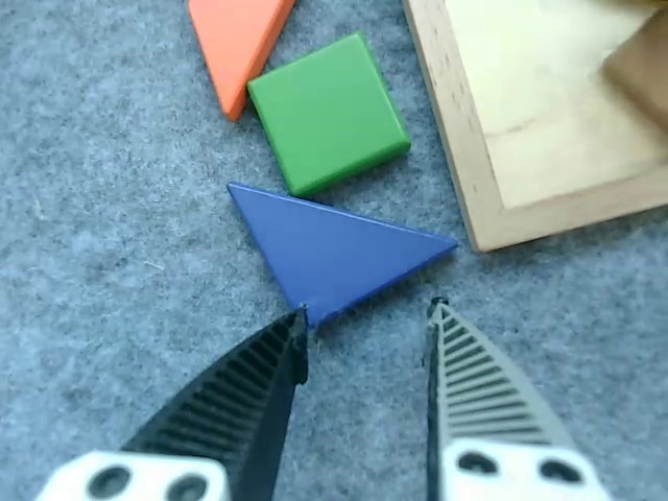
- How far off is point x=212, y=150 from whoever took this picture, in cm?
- 13.8 cm, roughly.
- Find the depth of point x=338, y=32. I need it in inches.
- I'd say 5.4 in.
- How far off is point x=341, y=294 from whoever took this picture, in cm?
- 12.3 cm or so.
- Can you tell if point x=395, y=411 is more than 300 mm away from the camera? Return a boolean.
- false
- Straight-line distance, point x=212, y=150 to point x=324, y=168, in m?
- 0.036 m
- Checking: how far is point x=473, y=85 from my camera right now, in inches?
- Its depth is about 5.1 in.
